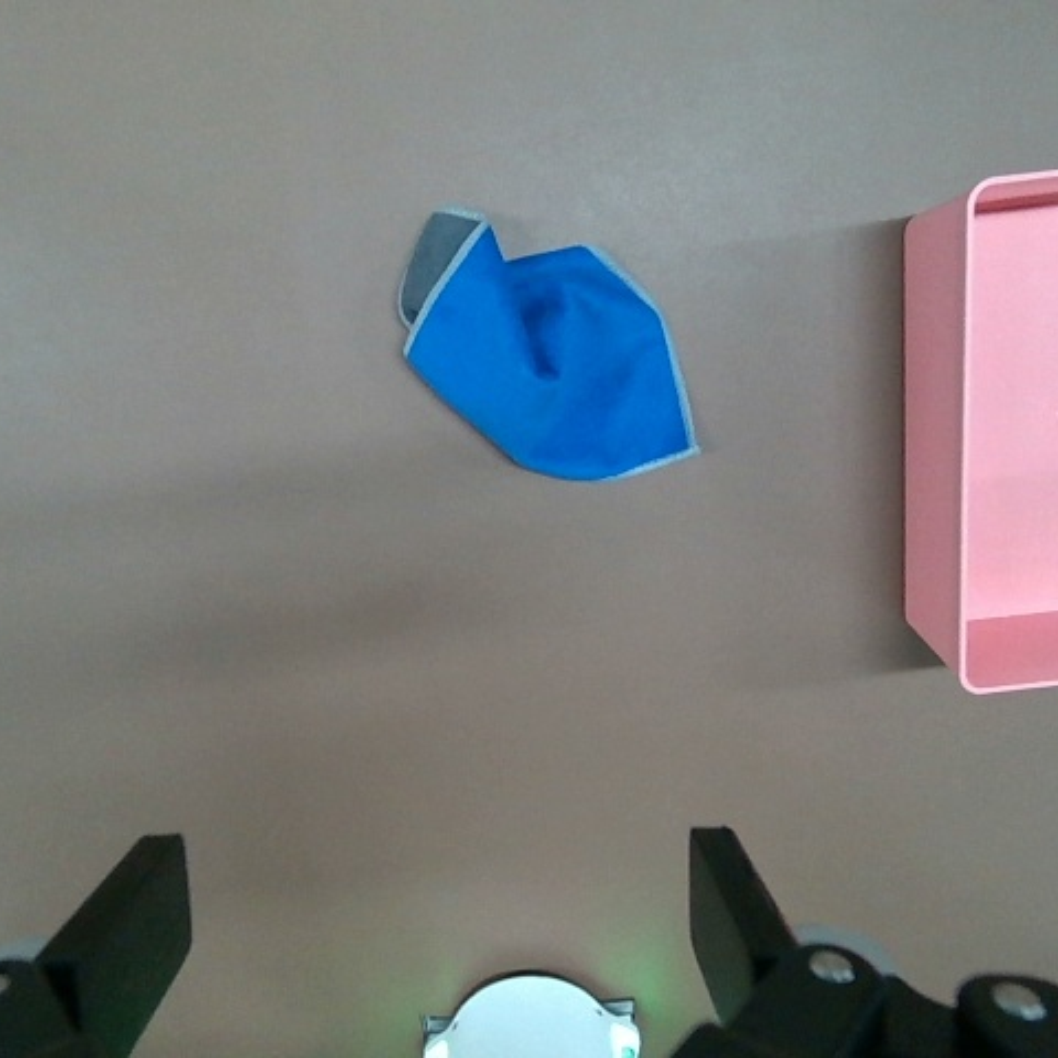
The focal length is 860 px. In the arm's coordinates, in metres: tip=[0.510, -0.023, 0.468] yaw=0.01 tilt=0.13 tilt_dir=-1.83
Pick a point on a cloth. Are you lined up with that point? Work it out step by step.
Cloth: pixel (549, 366)
Spot straight below the gripper: (498, 460)
Offset right in the picture ≈ 0.036 m
Offset up in the picture ≈ 0.070 m
Picture right, in the arm's axes = (cos(yaw), sin(yaw)) = (cos(0.01), sin(0.01)) = (1.000, 0.010)
Picture up, in the arm's axes = (-sin(yaw), cos(yaw)) = (-0.010, 1.000)
Move = offset right * picture right + offset up * picture up = 0.036 * (1.000, 0.010) + 0.070 * (-0.010, 1.000) = (0.035, 0.070) m
New position = tip + move = (0.510, -0.023) + (0.035, 0.070) = (0.545, 0.047) m
Length of the move = sqrt(0.035^2 + 0.070^2) = 0.078 m
Lined up (within 0.02 m)? 0.078 >= 0.02, so no
